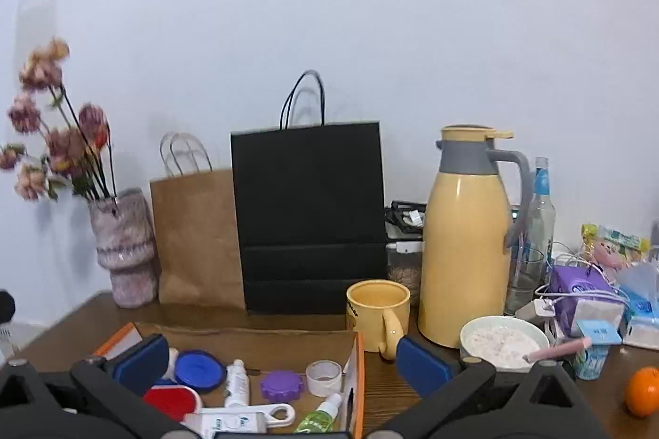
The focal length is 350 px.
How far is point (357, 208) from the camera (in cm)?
55.2
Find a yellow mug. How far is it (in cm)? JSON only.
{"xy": [372, 313], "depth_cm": 46.2}
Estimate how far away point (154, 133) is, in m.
0.688
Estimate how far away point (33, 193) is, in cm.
55.5
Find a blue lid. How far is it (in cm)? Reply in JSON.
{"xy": [197, 371], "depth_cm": 43.2}
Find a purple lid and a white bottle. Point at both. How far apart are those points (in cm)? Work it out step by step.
Purple lid: pixel (281, 385), depth ≈ 40.8 cm
White bottle: pixel (236, 383), depth ≈ 39.9 cm
Difference in the image plane ≈ 5.4 cm
Depth difference = 40.8 − 39.9 = 0.9 cm
Total distance = √(difference in the image plane² + depth difference²) = √(5.4² + 0.9²) = 5.5 cm
